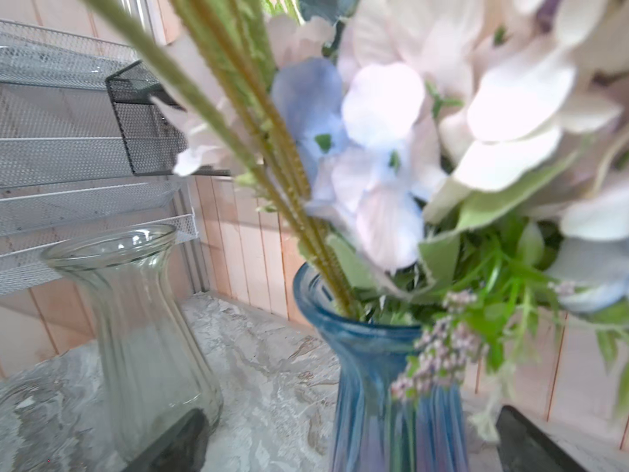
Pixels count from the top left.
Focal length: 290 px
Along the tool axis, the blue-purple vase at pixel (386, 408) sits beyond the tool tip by 0.027 metres.
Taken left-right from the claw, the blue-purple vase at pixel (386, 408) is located 0.009 metres to the right.
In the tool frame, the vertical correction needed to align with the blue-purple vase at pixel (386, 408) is 0.026 metres down.
